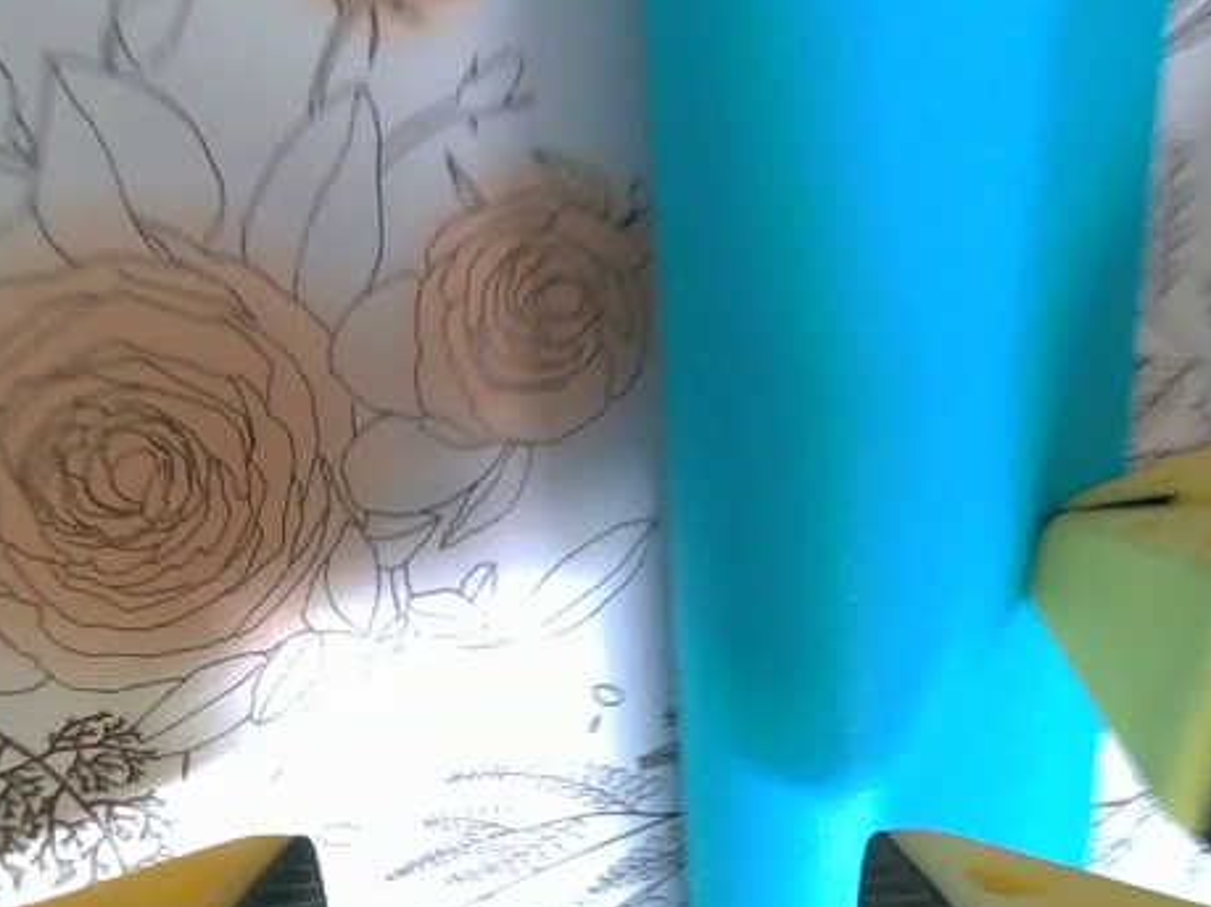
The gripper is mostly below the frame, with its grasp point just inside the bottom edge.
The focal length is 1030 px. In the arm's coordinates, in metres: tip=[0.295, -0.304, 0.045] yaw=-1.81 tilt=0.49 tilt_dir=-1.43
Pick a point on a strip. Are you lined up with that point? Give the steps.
Strip: pixel (879, 264)
Spot straight below the gripper: (479, 741)
Offset right in the image ≈ 0.042 m
Offset up in the image ≈ 0.052 m
Image right, in the arm's axes = (cos(yaw), sin(yaw)) = (cos(-1.81), sin(-1.81)) = (-0.237, -0.972)
Image up, in the arm's axes = (-sin(yaw), cos(yaw)) = (0.972, -0.237)
Move = offset right · image right + offset up · image up = 0.042 · (-0.237, -0.972) + 0.052 · (0.972, -0.237) = (0.041, -0.053) m
Goal = tip + move = (0.295, -0.304) + (0.041, -0.053) = (0.336, -0.357) m
Distance to move = √(0.041² + (-0.053)²) = 0.067 m
Lined up (within 0.02 m)? 0.067 ≥ 0.02, so no
